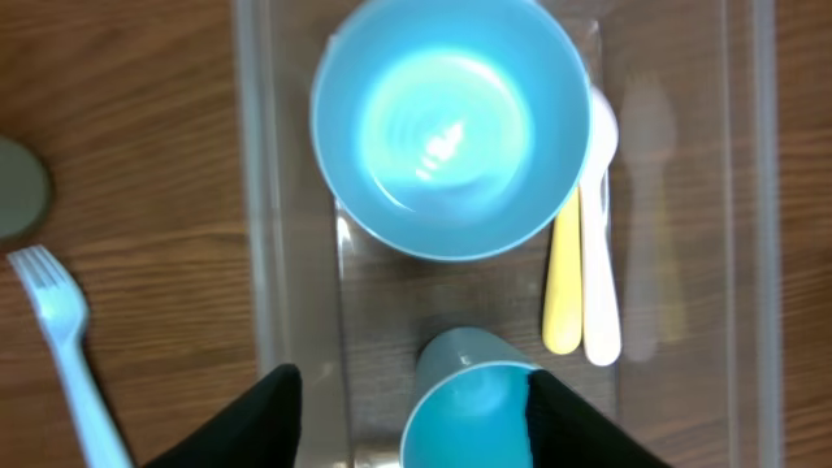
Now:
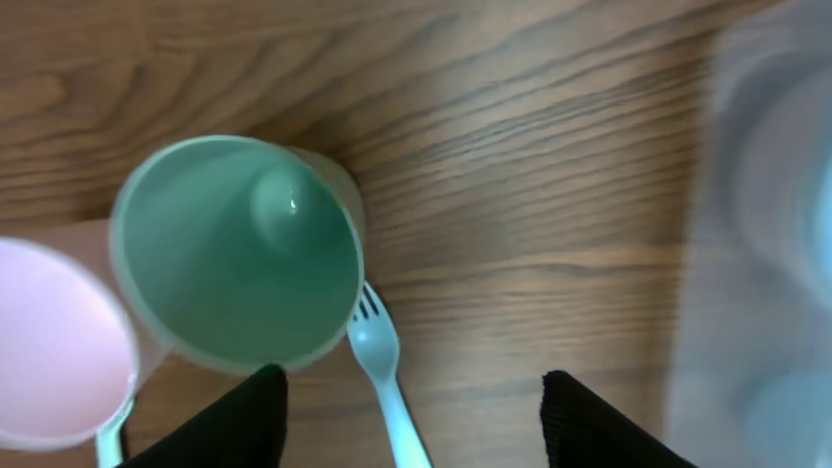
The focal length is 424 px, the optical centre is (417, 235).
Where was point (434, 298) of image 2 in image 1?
[120, 268]
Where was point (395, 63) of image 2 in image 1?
[74, 65]
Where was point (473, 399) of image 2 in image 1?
[166, 372]
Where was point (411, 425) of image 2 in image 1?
[102, 403]
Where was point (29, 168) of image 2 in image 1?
out of view
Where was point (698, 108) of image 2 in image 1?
hidden
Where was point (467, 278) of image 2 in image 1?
[148, 249]
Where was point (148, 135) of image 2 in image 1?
out of view
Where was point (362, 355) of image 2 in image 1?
[47, 324]
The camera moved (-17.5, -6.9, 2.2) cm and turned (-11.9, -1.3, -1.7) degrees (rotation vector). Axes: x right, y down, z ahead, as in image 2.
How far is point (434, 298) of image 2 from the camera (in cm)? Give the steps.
Same point in image 1: (120, 268)
Lens distortion: small
With the camera's turn undone = (120, 268) rotated by (11.9, 1.3, 1.7) degrees = (132, 171)
Disparity in x = 132 - 434 = -302 px
Pixels from centre = 132 - 417 = -285 px
Depth = (focal length * move right - pixels from centre * move ahead) / disparity = (424 * (-17.5) - (-285) * 2.2) / (-302) = (-7420 - (-627)) / (-302) = -6793 / (-302) = 22.5 cm
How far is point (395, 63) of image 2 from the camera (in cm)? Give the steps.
Same point in image 1: (74, 65)
Lens distortion: small
With the camera's turn undone = (74, 65) rotated by (11.9, 1.3, 1.7) degrees = (58, -55)
Disparity in x = 58 - 395 = -337 px
Pixels from centre = 58 - 417 = -359 px
Depth = (focal length * move right - pixels from centre * move ahead) / disparity = (424 * (-17.5) - (-359) * 2.2) / (-337) = (-7420 - (-789.8)) / (-337) = -6630.2 / (-337) = 19.7 cm
